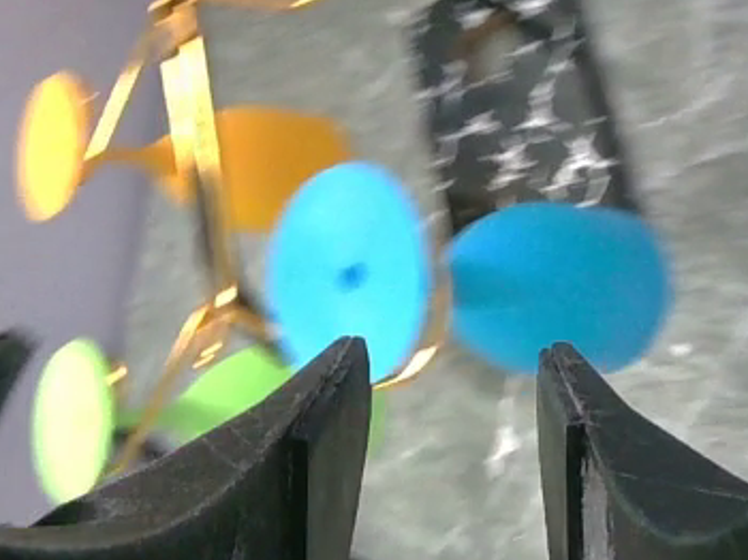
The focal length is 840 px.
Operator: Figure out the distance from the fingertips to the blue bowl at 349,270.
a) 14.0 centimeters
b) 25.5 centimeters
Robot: a)
